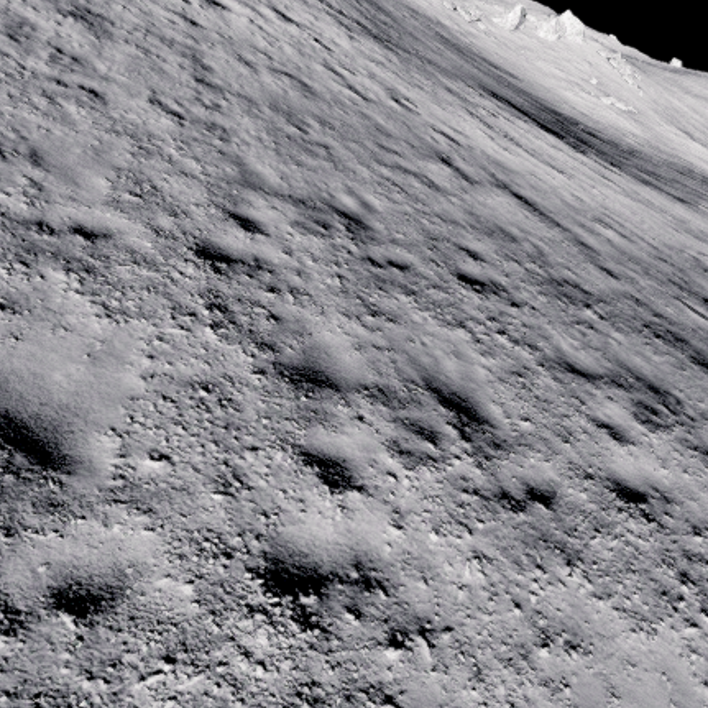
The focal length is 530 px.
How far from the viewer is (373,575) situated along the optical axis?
439 centimetres

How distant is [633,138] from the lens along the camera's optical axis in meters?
37.4

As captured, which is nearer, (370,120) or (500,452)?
(500,452)

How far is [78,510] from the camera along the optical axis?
4120 millimetres

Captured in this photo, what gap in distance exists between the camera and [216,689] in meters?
3.58

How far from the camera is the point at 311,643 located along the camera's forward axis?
154 inches

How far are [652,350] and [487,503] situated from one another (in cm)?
586

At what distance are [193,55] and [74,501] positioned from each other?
1111 cm

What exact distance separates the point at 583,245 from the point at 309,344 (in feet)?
29.1

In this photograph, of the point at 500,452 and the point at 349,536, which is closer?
the point at 349,536

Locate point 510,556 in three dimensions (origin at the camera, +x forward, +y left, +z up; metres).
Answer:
(4.91, -1.47, -1.85)

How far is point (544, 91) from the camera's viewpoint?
127 feet

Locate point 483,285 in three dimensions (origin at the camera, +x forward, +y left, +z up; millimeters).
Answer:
(8704, -2241, 1199)

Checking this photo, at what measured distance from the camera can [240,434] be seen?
4.99m

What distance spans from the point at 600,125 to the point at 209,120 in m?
36.4

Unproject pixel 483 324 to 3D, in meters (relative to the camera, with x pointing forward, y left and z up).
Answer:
(7.78, -1.99, 0.47)

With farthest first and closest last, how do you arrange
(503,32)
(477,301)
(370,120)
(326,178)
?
(503,32) → (370,120) → (326,178) → (477,301)

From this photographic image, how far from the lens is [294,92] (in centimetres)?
1254

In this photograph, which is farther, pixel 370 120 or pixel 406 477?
pixel 370 120

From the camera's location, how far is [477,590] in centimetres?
456

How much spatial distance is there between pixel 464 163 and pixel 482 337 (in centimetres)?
781

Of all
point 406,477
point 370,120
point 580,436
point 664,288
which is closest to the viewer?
point 406,477

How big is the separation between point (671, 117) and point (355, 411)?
58538 millimetres
